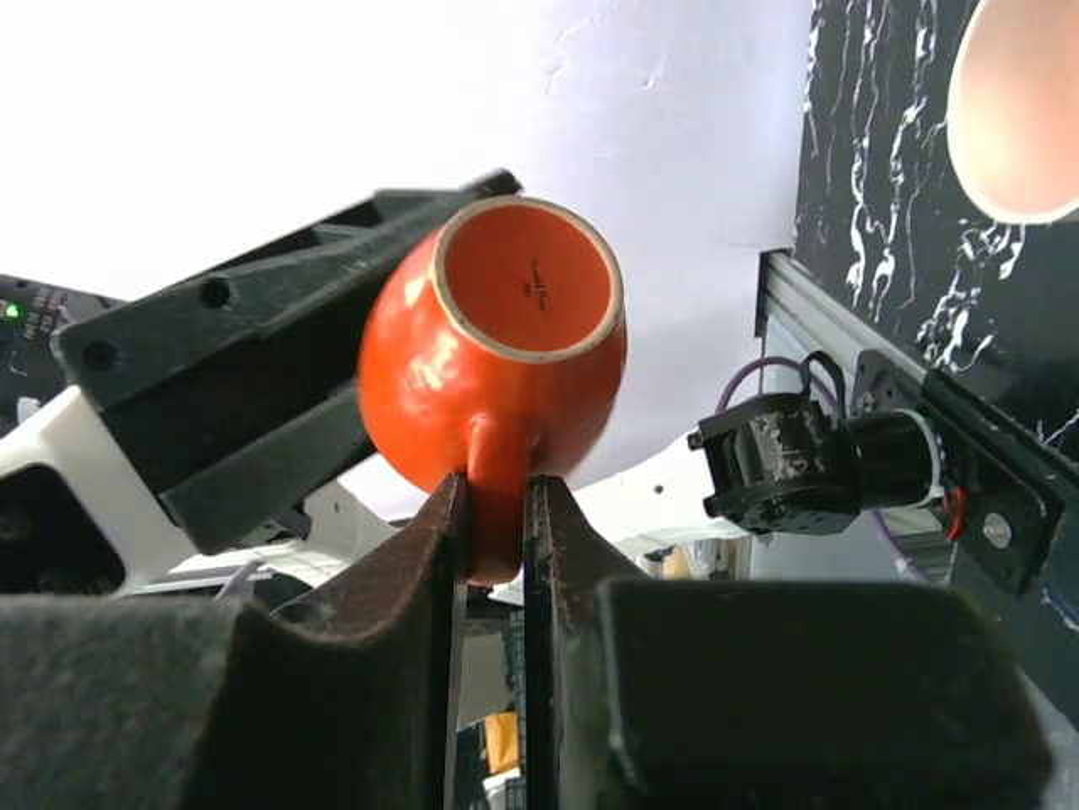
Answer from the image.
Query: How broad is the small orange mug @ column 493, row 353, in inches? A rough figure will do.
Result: Around 2 in across.
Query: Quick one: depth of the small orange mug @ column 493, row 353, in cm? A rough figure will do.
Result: Maybe 13 cm.
